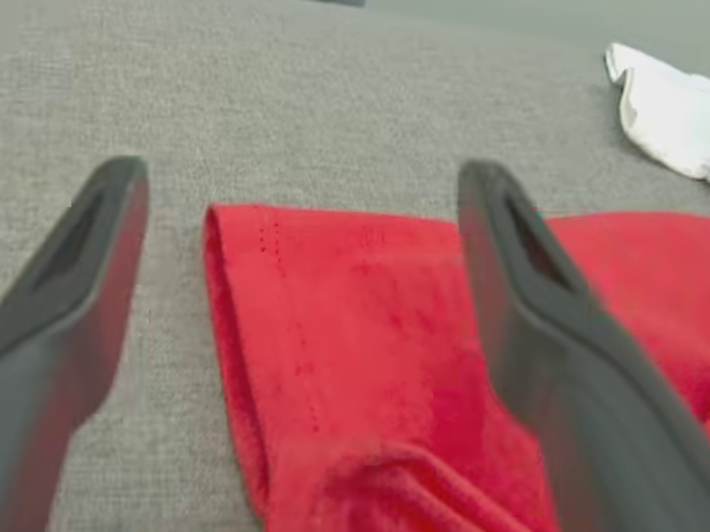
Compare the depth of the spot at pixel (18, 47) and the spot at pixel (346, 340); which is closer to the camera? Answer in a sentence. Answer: Measured from the camera, the closer of the spot at pixel (18, 47) and the spot at pixel (346, 340) is the spot at pixel (346, 340).
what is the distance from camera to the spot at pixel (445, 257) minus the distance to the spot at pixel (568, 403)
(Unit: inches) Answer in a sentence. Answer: From the viewpoint, the spot at pixel (445, 257) is farther than the spot at pixel (568, 403) by approximately 5.4 inches.
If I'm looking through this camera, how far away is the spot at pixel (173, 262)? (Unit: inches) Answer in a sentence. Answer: The spot at pixel (173, 262) has a depth from the camera of 8.4 inches.
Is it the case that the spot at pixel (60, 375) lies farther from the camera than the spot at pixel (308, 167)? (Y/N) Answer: N
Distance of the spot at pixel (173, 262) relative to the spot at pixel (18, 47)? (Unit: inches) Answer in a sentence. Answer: The Euclidean distance from the spot at pixel (18, 47) to the spot at pixel (173, 262) measures 4.2 inches.
